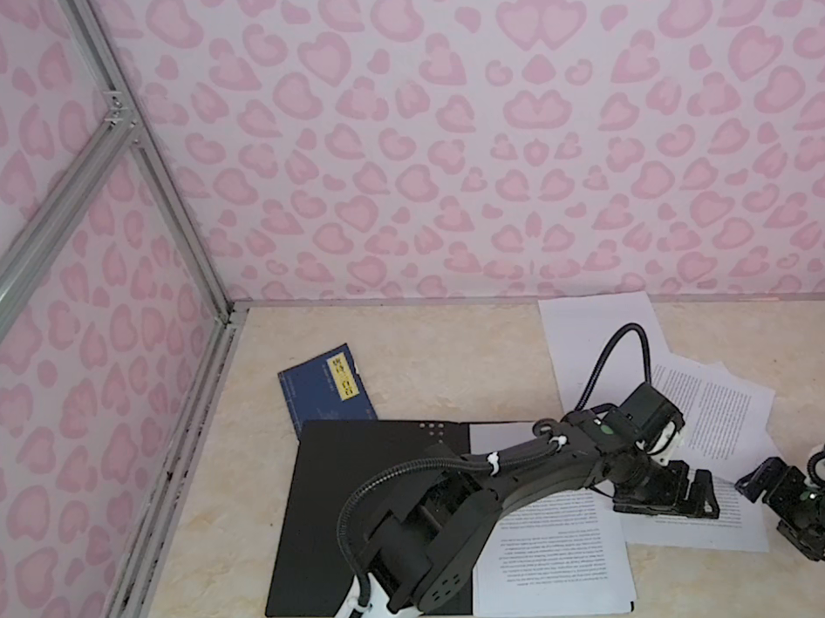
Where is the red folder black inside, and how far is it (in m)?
(331, 446), 1.042 m
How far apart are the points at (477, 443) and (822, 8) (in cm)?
77.9
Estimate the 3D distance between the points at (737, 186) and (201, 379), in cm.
99.7
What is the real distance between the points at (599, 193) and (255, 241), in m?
0.611
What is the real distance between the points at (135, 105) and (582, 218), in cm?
70.5
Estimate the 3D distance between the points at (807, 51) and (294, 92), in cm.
73.6
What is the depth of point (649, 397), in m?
0.788
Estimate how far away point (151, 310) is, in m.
1.055
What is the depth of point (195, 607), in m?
0.877
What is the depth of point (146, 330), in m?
1.033
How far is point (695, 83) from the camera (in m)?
0.953
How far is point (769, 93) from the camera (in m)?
0.964
